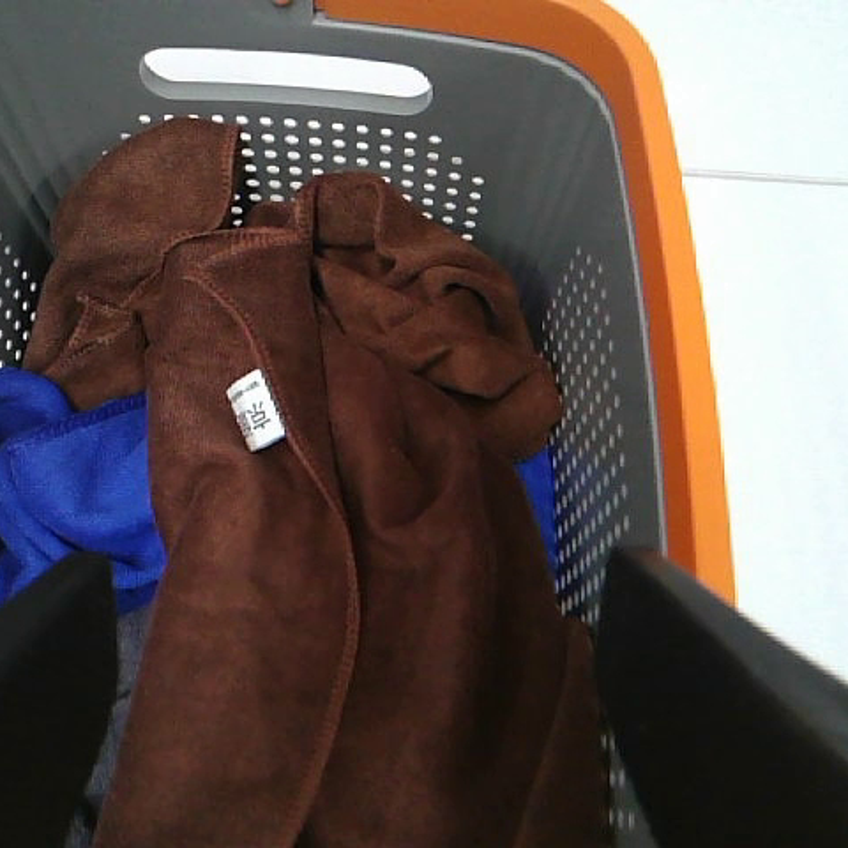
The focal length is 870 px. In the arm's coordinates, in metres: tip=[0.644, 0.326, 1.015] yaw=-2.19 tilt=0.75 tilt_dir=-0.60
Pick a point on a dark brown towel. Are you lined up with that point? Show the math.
Dark brown towel: at (366, 672)
Spot straight below the gripper: (349, 688)
Error right in the image ≈ 0.005 m
Error up in the image ≈ 0.006 m
Image right, in the arm's axes = (cos(yaw), sin(yaw)) = (cos(-2.19), sin(-2.19)) = (-0.580, -0.814)
Image up, in the arm's axes = (-sin(yaw), cos(yaw)) = (0.814, -0.580)
Move = error right × image right + error up × image up = 0.005 × (-0.580, -0.814) + 0.006 × (0.814, -0.580) = (0.002, -0.008) m
Goal = tip + move = (0.644, 0.326) + (0.002, -0.008) = (0.646, 0.318) m
Length of the move = √(0.002² + (-0.008)²) = 0.008 m
Lined up (within 0.02 m)? 0.008 < 0.02, so yes
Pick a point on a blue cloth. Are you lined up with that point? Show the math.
Blue cloth: at (52, 484)
Spot straight below the gripper: (349, 688)
Error right in the image ≈ -0.111 m
Error up in the image ≈ 0.072 m
Image right, in the arm's axes = (cos(yaw), sin(yaw)) = (cos(-2.19), sin(-2.19)) = (-0.580, -0.814)
Image up, in the arm's axes = (-sin(yaw), cos(yaw)) = (0.814, -0.580)
Move = error right × image right + error up × image up = -0.111 × (-0.580, -0.814) + 0.072 × (0.814, -0.580) = (0.123, 0.049) m
Goal = tip + move = (0.644, 0.326) + (0.123, 0.049) = (0.767, 0.375) m
Length of the move = √(0.123² + 0.049²) = 0.132 m
Lined up (within 0.02 m)? 0.132 ≥ 0.02, so no
